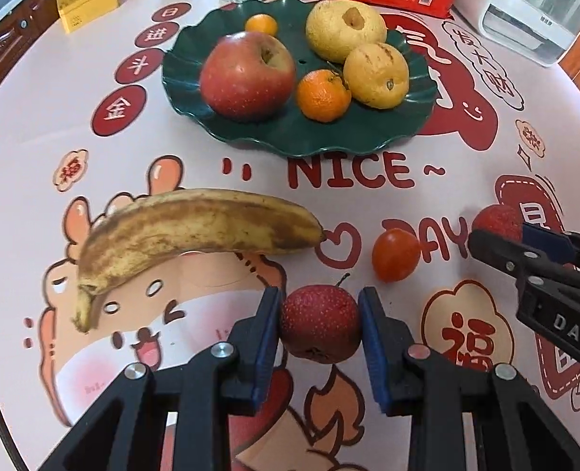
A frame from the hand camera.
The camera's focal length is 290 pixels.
Range to the brown-spotted yellow banana at x=194, y=233? (in metres) 0.141 m
Of the two, the red apple at x=248, y=76 and the small dark-red speckled hawthorn fruit at x=320, y=324, which one is farther back? The red apple
I wonder if point x=458, y=345 is further away from the camera than point x=451, y=107. No
From the camera, how far is the small orange-red cherry tomato at x=396, y=255? (in metres) 0.153 m
How far is point x=164, y=241 from where the picture was taken? (in metres) 0.139 m
Tell me how far it is between the small dark-red speckled hawthorn fruit at x=320, y=324 and point x=164, y=241. (in metres) 0.088 m
the depth at point x=149, y=226? (in metres) 0.136 m
Is point x=150, y=156 out past 0.12 m from the camera? Yes
